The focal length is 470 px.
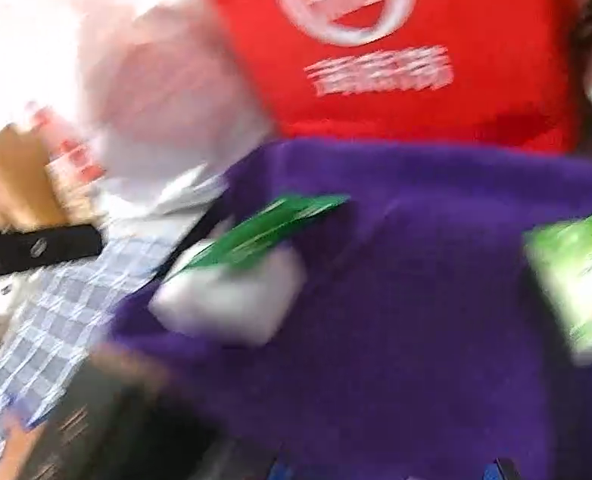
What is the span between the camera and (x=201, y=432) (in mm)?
240

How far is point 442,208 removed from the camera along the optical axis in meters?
0.295

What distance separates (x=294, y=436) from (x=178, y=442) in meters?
0.076

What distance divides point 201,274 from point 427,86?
0.180 meters

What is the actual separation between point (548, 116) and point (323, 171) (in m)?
0.166

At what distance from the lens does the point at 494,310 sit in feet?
0.741

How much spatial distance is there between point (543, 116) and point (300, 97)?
0.576ft

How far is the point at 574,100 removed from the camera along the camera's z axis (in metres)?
0.249

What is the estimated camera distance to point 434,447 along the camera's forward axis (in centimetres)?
18.5

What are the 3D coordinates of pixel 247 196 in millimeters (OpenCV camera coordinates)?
(-40, -36, 376)

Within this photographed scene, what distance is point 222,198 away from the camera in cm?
37.0

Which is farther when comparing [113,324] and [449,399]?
[113,324]

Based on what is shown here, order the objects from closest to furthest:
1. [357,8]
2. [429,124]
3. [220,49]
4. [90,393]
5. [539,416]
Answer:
[539,416] → [90,393] → [357,8] → [429,124] → [220,49]

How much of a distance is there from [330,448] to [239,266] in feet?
0.417

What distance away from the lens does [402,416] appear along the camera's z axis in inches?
8.03

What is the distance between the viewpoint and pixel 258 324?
0.257 metres

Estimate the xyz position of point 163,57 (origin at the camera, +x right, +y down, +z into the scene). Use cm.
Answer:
(-11.4, -15.6, 35.9)

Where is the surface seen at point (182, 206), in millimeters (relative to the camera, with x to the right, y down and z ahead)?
(-106, -34, 427)

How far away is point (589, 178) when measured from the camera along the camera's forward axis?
0.229 m

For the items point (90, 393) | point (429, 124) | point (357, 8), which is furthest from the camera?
point (429, 124)

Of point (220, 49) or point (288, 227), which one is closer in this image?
point (288, 227)

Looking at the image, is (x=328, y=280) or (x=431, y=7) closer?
(x=431, y=7)

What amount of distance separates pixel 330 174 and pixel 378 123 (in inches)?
2.08
